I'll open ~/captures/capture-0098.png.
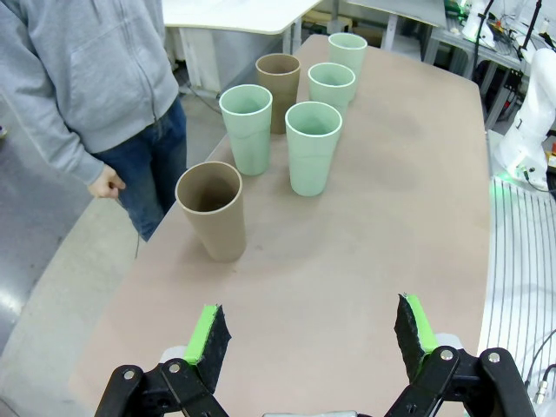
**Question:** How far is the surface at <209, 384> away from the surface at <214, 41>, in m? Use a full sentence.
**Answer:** Going straight from the surface at <209, 384> to the surface at <214, 41> covers 2.32 meters.

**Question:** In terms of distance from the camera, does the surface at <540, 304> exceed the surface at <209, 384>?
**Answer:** Yes

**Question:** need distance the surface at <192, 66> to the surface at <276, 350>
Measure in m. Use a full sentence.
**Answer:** As the crow flies, the surface at <192, 66> to the surface at <276, 350> is 2.34 meters.

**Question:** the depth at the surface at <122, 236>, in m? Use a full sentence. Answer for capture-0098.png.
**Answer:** The surface at <122, 236> appears at a camera distance of 1.62 meters.

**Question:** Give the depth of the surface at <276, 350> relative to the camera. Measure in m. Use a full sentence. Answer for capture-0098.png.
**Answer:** Looking through the camera, the surface at <276, 350> is about 0.43 meters away.

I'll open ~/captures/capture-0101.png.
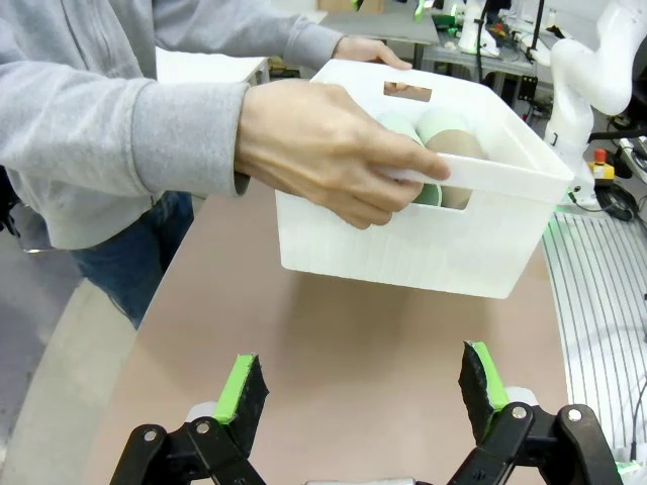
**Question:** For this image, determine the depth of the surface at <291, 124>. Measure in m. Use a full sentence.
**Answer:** From where the picture was taken, the surface at <291, 124> is about 0.22 meters away.

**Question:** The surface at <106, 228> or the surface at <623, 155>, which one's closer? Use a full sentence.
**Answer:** Between the surface at <106, 228> and the surface at <623, 155>, the nearer to the camera turns out to be the surface at <106, 228>.

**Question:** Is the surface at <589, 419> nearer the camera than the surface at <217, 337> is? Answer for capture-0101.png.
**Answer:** Yes

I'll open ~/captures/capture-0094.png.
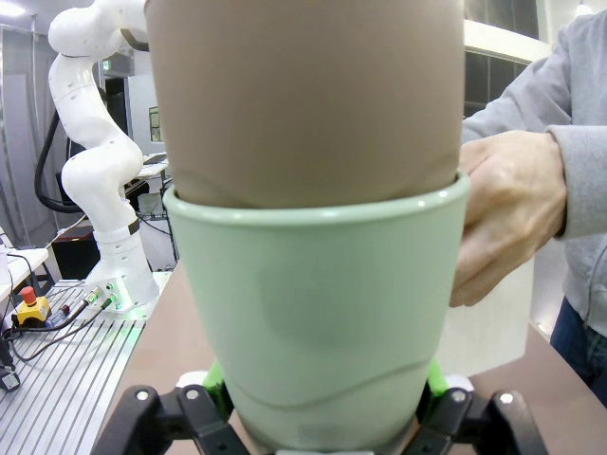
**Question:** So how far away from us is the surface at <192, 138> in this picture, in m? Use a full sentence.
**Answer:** Along the camera's viewing axis, the surface at <192, 138> is 0.06 meters out.

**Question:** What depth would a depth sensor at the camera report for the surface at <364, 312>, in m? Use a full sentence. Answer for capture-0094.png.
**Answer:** The surface at <364, 312> appears at a camera distance of 0.07 meters.

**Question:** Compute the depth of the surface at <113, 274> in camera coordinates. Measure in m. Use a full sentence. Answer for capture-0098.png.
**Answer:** From the lens, the surface at <113, 274> is about 1.49 meters away.

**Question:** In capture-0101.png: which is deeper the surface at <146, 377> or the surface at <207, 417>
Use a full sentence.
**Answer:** Between the surface at <146, 377> and the surface at <207, 417>, the one lying at greater depth is the surface at <146, 377>.

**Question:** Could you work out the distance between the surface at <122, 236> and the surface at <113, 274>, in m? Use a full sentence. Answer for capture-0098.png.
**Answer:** The distance of the surface at <122, 236> from the surface at <113, 274> is about 0.23 meters.

